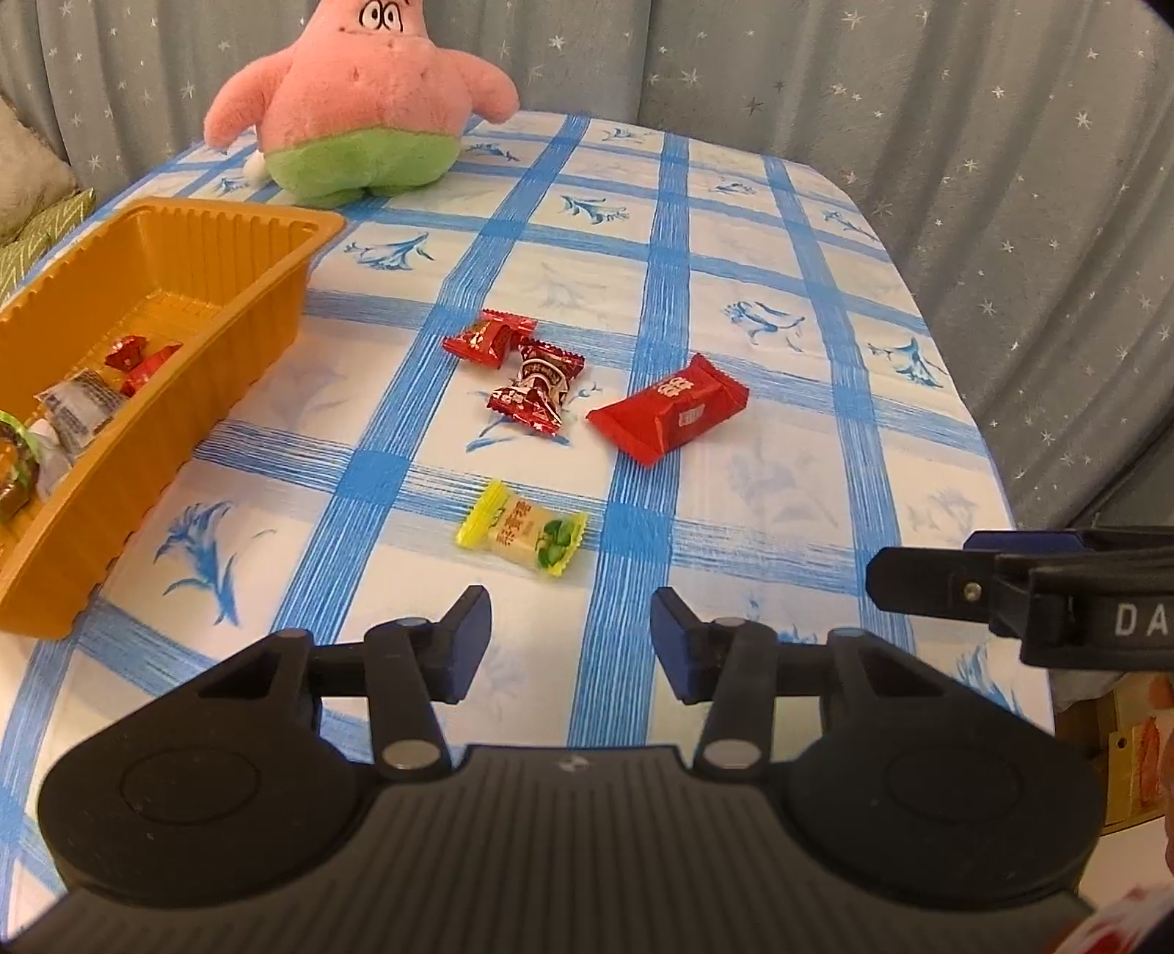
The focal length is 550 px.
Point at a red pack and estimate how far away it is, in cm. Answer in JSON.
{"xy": [690, 402], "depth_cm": 23.2}
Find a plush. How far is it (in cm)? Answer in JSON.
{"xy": [365, 104], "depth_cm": 29.0}
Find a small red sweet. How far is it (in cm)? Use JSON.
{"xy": [124, 356], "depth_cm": 23.4}
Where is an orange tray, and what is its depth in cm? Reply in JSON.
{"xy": [205, 276], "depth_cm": 27.7}
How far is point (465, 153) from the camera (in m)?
0.455
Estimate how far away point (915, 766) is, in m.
0.050
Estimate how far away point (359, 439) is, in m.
0.237
